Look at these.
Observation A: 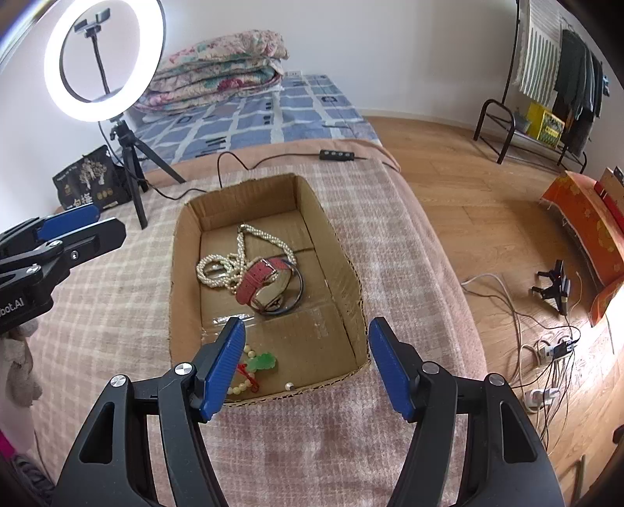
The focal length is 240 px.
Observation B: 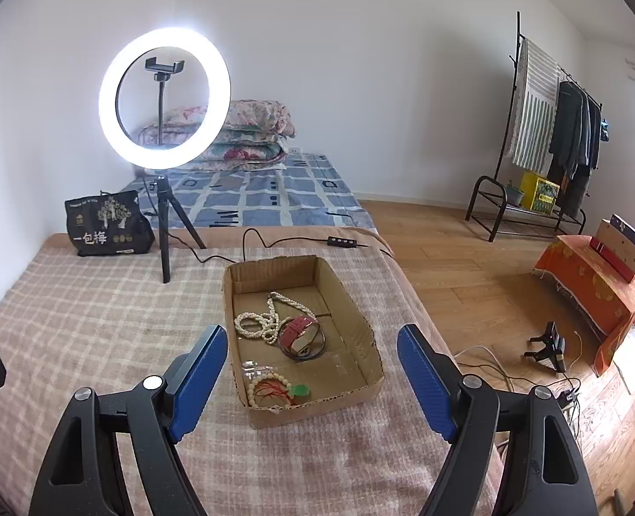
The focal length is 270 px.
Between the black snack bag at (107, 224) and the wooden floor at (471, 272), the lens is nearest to the black snack bag.
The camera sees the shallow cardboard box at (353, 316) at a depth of 370 millimetres.
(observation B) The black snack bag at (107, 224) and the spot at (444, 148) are 1953 millimetres apart.
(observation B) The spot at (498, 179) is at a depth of 1670 millimetres.
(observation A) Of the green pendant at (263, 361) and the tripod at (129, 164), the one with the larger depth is the tripod.
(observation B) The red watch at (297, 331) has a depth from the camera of 328 millimetres.
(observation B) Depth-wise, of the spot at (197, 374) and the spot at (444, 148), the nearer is the spot at (197, 374).
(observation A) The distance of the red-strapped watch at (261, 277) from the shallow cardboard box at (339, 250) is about 79 millimetres.
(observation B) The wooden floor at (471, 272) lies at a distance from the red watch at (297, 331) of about 1163 millimetres.
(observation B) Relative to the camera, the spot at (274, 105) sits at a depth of 1049 millimetres.
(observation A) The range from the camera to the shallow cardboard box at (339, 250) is 232 millimetres.
